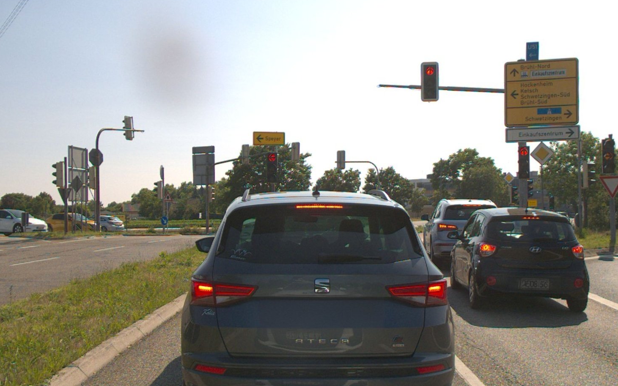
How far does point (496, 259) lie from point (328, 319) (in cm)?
644

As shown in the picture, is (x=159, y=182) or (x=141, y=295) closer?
(x=141, y=295)

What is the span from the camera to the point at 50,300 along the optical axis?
31.4 ft

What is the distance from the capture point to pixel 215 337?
398 cm

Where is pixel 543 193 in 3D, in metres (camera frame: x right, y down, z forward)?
(23.53, 0.03, 69.13)

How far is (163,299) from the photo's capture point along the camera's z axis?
990cm

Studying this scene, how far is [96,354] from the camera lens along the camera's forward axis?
6.47 m

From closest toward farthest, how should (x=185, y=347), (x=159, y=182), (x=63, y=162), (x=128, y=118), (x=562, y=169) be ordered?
(x=185, y=347) → (x=63, y=162) → (x=128, y=118) → (x=159, y=182) → (x=562, y=169)

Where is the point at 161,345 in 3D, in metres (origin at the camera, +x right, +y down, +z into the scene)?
(-1.59, 1.57, 7.32)

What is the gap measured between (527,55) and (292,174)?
44.4 metres

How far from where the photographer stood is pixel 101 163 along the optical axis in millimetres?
36806

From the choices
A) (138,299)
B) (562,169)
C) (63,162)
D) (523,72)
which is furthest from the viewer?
(562,169)

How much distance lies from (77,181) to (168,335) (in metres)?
27.2

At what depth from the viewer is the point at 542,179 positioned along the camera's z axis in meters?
69.3

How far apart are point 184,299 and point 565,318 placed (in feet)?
18.1

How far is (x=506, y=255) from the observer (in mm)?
10012

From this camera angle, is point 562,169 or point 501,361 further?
point 562,169

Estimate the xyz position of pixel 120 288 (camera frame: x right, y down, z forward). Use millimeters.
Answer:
(-2976, 1435, 10723)

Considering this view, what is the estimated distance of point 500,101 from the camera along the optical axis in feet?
82.0

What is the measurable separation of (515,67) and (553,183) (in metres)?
46.4

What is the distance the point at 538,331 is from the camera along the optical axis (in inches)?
327

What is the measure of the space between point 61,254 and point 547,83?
57.6ft

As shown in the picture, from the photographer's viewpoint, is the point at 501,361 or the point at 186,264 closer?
the point at 501,361
